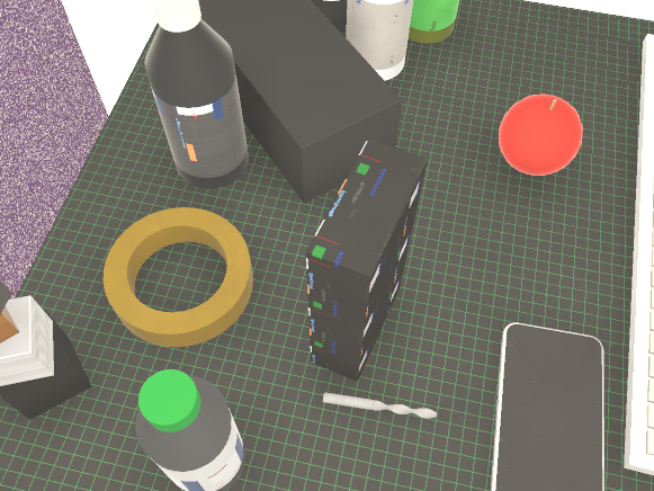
deeper object, the spot at pixel (x=224, y=166) vs the bottle @ (x=189, y=433): the spot at pixel (x=224, y=166)
3D dist the spot at pixel (x=556, y=112) to the phone @ (x=549, y=439): 10.2 inches
the spot at pixel (x=238, y=127) or the spot at pixel (x=114, y=92) farther away: the spot at pixel (x=114, y=92)
farther from camera (the spot at pixel (x=556, y=112) vs the spot at pixel (x=578, y=487)): the spot at pixel (x=556, y=112)
range to the phone @ (x=549, y=439): 17.8 inches
